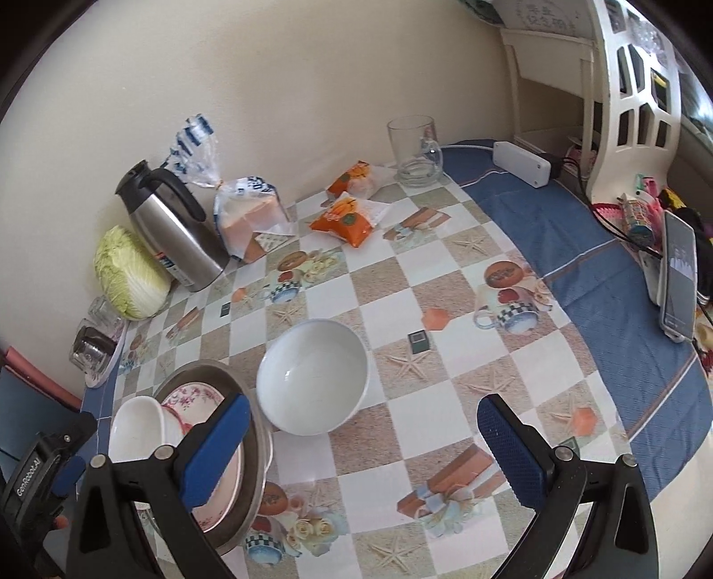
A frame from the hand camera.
What's the depth of point (185, 404) in this frame?
a: 602 mm
b: 281 mm
c: 1287 mm
b
Next, the distance between point (198, 206) and point (216, 520).
a: 156 mm
b: 261 mm
c: 727 mm
d: 435 mm
d
Looking at this photo, what's the depth of point (273, 445)?
a: 510 mm
b: 139 mm
c: 72 mm
d: 266 mm
d
Work out whether point (198, 206) or point (216, 520) is the more distant one.
a: point (216, 520)
b: point (198, 206)
b
